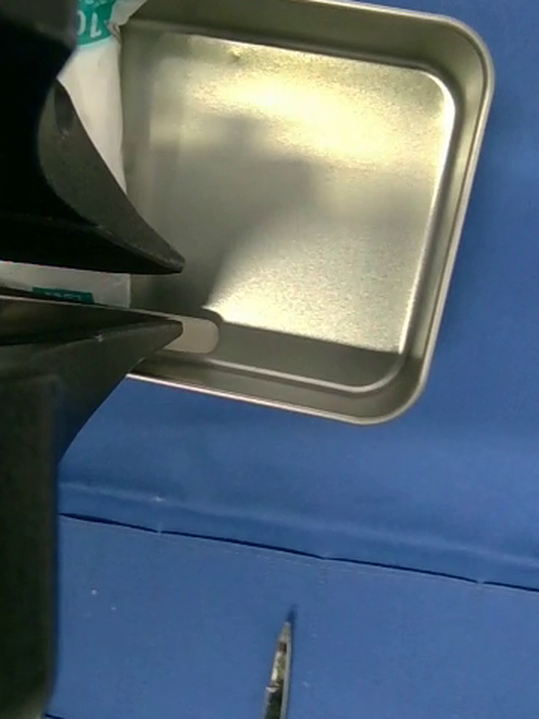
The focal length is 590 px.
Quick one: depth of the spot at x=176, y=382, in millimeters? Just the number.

153

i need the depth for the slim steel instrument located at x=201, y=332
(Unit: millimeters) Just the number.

154

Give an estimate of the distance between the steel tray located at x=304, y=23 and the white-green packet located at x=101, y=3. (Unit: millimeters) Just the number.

49

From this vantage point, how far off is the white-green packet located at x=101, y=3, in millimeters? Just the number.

131

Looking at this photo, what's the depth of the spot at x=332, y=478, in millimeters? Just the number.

164

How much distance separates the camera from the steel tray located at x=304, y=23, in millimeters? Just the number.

140

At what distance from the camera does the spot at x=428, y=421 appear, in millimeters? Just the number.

160

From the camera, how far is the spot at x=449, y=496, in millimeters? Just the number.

163

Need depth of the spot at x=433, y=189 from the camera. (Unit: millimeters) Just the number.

149

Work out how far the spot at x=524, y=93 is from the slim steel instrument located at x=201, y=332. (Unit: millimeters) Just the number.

101

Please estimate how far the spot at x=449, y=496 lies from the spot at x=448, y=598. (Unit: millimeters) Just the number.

29

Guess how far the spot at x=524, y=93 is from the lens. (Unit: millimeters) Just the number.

144

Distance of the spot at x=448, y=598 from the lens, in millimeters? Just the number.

168

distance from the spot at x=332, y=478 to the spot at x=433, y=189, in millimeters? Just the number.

81

